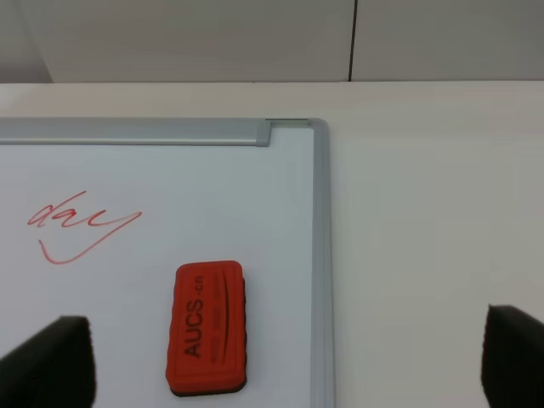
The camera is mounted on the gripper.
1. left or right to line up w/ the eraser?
Left
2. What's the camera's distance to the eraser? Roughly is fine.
37 centimeters
